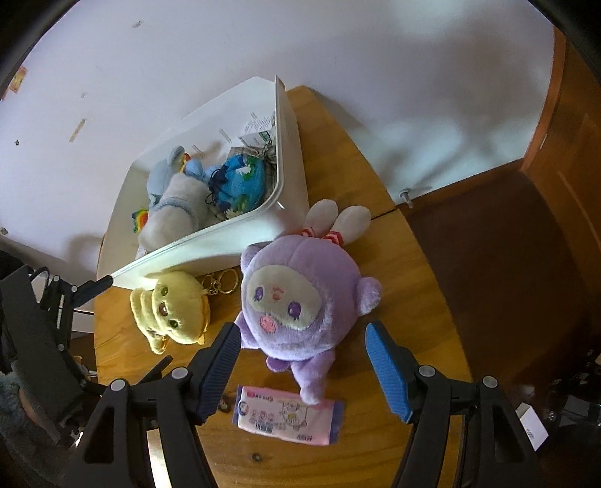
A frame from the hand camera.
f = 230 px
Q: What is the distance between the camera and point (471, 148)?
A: 504 mm
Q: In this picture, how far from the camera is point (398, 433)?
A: 128 mm
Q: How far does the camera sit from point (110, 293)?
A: 340 mm
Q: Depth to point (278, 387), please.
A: 172 mm
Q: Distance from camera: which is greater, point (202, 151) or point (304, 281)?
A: point (202, 151)
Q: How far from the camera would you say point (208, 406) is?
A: 66 mm
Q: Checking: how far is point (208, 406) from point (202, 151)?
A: 351 mm
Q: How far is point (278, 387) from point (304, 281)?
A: 100 mm
